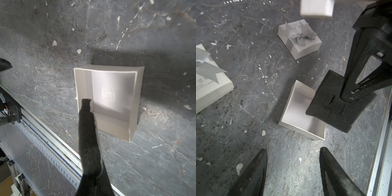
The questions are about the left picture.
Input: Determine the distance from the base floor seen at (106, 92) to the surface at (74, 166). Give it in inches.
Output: Best guess: 8in.
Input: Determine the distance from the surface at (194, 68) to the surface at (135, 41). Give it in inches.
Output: Best guess: 2in.
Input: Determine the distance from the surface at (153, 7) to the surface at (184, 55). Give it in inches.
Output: Best guess: 2in.
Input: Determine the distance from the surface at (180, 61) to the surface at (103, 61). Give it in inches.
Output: Best guess: 3in.
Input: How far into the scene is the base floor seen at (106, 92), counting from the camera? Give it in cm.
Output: I'd estimate 15cm.
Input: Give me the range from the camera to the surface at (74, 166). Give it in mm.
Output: Looks like 268mm.
